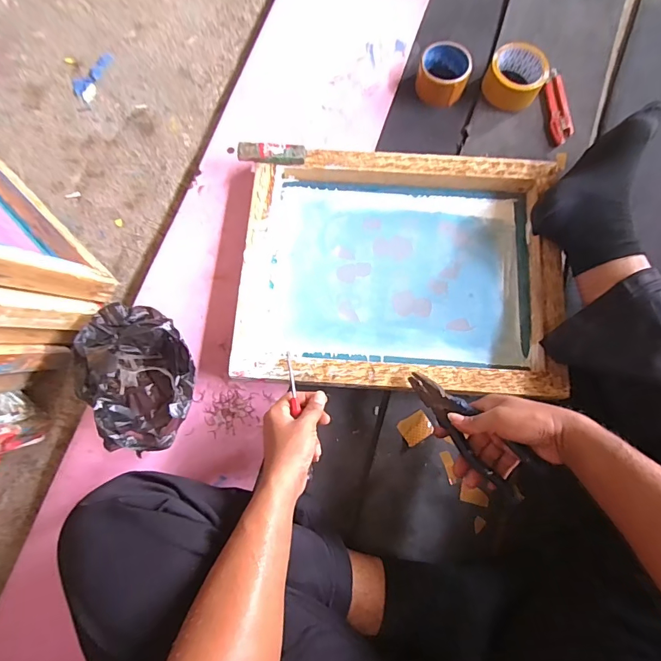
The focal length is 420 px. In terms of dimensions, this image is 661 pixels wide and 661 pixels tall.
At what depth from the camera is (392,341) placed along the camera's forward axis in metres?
0.634

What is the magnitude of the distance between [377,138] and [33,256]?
1.776 ft

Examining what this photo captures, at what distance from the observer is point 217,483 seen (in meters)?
0.579

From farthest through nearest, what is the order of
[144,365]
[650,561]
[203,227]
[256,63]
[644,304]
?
[256,63] > [203,227] > [144,365] > [644,304] > [650,561]

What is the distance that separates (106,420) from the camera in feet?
1.583

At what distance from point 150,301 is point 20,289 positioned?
0.543 ft

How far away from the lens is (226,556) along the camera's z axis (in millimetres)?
394

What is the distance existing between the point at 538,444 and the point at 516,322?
0.239 meters

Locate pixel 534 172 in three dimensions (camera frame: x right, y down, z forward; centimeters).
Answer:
(31.2, -24.2, 66.2)

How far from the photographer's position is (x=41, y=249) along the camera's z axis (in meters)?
0.636

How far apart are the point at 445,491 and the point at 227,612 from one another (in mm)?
336

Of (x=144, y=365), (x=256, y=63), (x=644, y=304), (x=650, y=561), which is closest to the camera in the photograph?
(x=650, y=561)

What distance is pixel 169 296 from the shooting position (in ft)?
2.128

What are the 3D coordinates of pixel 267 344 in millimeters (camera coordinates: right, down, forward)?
(-93, 22, 612)

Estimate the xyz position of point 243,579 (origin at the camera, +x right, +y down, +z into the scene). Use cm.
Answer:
(-8.1, 23.2, 37.9)

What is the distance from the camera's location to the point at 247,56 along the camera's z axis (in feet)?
2.534

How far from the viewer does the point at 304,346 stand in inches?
24.65

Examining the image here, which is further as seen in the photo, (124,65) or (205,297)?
(124,65)

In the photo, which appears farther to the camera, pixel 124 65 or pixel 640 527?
pixel 124 65

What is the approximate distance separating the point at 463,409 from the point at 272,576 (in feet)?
0.935

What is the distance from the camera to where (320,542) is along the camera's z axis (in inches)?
19.72

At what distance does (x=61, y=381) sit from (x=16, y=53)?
2.027ft
